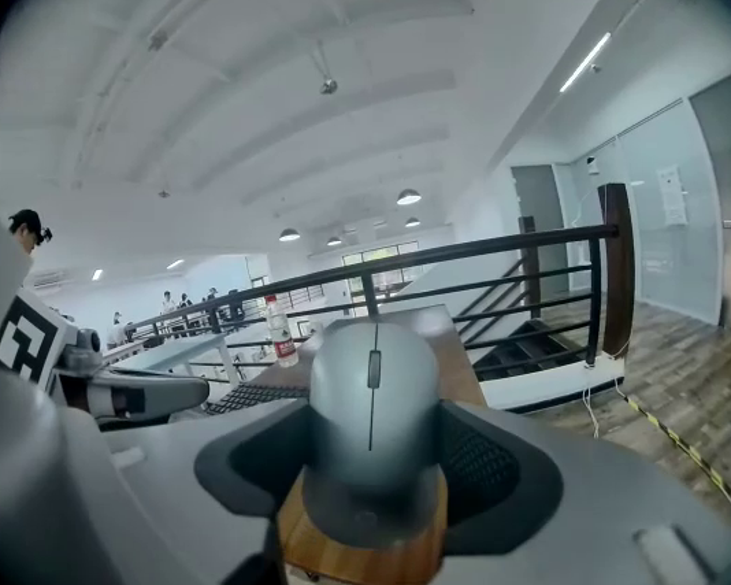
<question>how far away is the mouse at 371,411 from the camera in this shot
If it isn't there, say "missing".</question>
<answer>0.08 metres</answer>
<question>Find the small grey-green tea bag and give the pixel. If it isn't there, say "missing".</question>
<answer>missing</answer>
